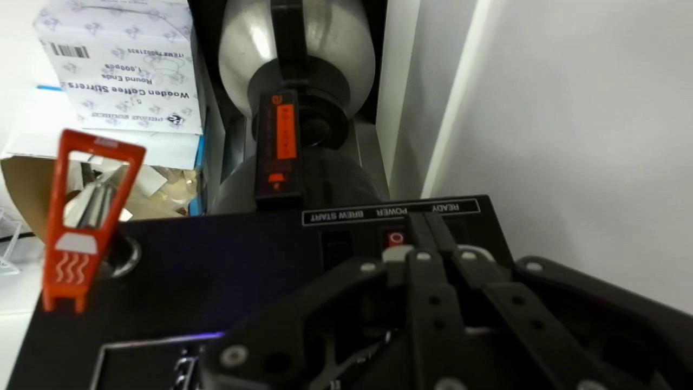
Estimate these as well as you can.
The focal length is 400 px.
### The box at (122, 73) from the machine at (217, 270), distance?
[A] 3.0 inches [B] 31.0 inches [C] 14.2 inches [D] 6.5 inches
C

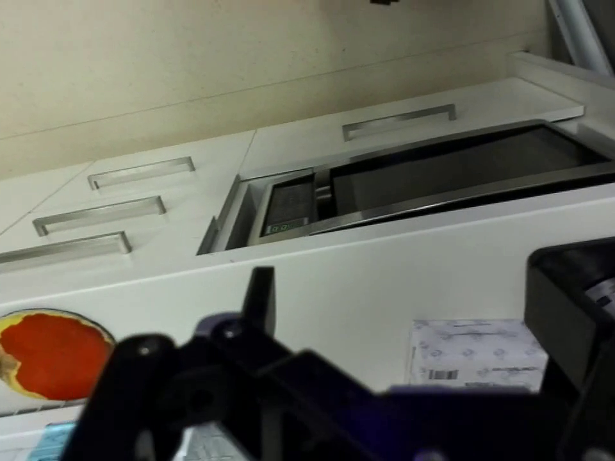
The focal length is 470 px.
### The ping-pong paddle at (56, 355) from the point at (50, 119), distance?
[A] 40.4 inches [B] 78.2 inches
A

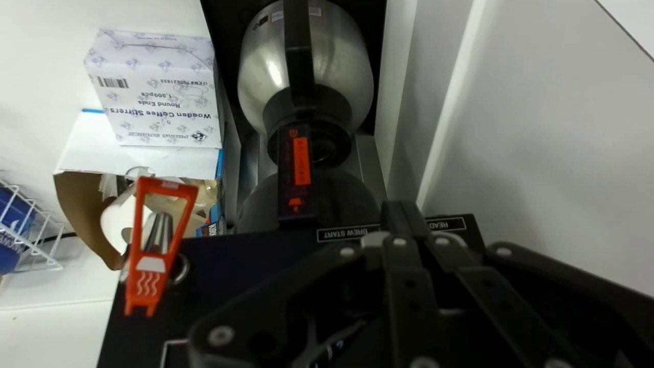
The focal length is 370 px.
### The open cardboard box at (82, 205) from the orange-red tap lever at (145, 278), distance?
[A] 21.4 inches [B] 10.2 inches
A

